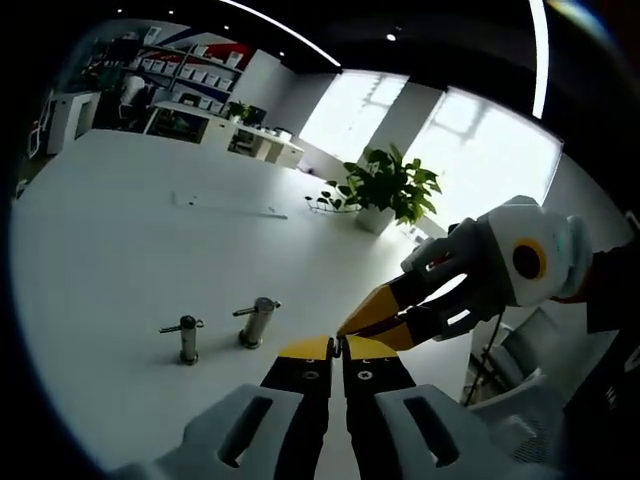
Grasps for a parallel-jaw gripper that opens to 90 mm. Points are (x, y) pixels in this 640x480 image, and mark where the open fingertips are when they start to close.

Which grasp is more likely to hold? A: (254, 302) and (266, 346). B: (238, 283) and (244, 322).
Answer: A

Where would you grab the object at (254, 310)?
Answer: [[246, 302], [272, 344]]

